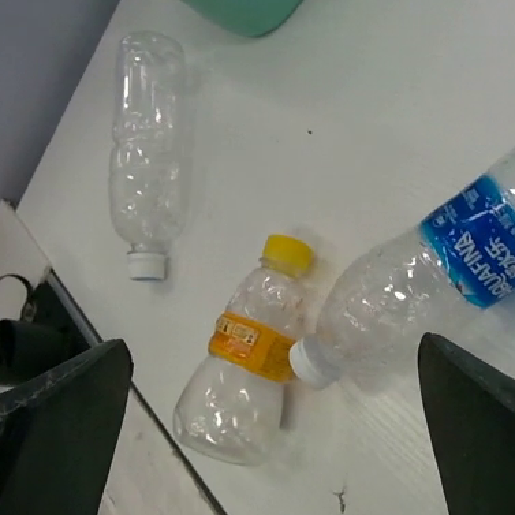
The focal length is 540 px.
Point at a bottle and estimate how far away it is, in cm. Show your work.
Pixel: (230, 405)
Endpoints: (211, 457), (305, 244)
Span in the image = sqrt((305 - 211)**2 + (457 - 244)**2) = 233 px
Physical span ~ 14.6 cm
Depth = focal length * physical span / span in the image = 540 * 14.6 / 233 = 33.8 cm
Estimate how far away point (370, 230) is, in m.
0.350
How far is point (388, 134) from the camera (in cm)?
35.9
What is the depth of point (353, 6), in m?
0.406
